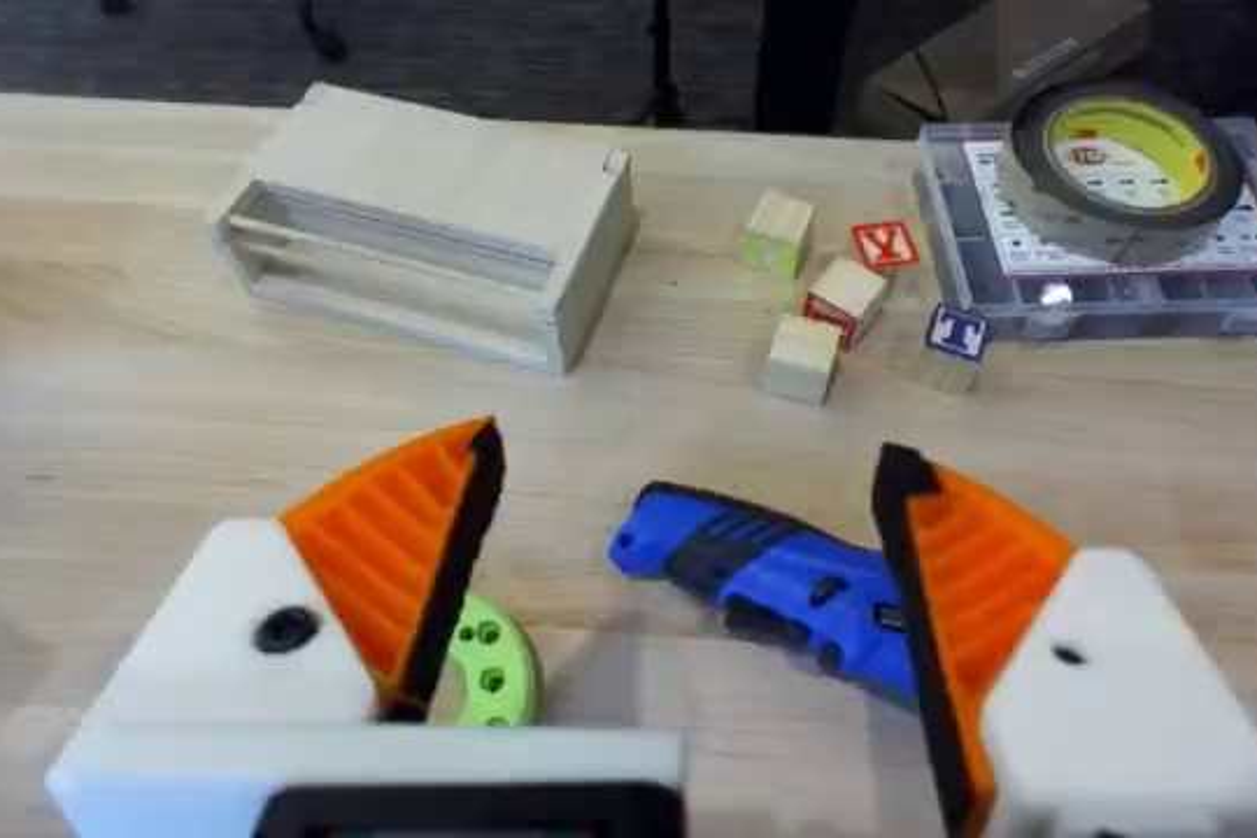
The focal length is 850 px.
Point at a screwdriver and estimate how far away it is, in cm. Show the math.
Position in the image: (764, 583)
Endpoints: (755, 639), (807, 524)
Apparent span = sqrt((807 - 755)**2 + (639 - 524)**2) = 126 px
Actual span ~ 5.1 cm
Depth = focal length * actual span / apparent span = 850 * 5.1 / 126 = 34.4 cm
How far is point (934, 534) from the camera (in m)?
0.147
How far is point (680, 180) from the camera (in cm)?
50.4
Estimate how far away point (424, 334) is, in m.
0.436
